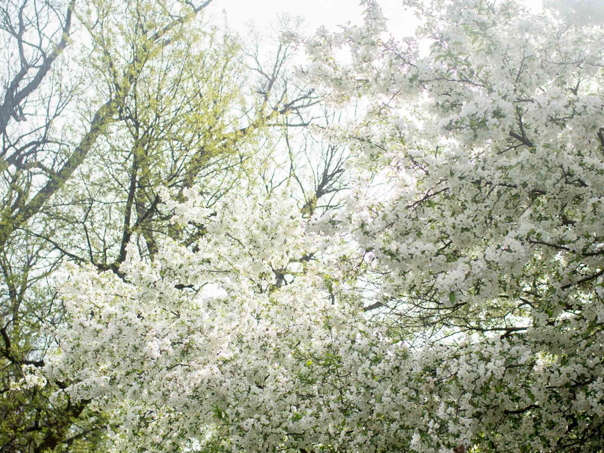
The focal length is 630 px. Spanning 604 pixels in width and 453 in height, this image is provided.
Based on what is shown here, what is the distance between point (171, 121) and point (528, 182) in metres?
7.15

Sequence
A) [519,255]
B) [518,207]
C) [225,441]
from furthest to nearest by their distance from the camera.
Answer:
[225,441] → [518,207] → [519,255]

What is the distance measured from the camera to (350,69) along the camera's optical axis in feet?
21.9

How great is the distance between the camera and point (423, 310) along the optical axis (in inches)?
283

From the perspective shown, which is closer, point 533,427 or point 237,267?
point 533,427

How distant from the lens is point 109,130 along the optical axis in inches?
458

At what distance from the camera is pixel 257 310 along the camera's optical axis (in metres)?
7.25

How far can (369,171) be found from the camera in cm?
698

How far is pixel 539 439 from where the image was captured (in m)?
5.14

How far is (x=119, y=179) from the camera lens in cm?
1137

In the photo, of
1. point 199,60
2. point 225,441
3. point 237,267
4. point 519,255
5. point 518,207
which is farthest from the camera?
point 199,60

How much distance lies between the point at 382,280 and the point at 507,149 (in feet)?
7.05

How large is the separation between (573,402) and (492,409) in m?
0.63

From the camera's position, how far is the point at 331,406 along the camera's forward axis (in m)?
5.82

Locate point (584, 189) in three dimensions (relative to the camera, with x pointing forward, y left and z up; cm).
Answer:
(513, -231, 30)

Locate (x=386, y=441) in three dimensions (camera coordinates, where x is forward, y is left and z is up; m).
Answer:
(5.61, -0.76, -1.92)

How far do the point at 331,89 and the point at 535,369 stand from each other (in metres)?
3.55

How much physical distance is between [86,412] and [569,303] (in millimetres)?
8211

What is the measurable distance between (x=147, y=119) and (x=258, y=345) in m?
5.66

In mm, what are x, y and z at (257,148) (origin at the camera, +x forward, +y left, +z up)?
(11633, 818, 1425)

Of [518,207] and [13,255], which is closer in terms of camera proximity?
[518,207]

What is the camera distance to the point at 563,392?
5.14m

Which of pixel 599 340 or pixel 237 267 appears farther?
pixel 237 267
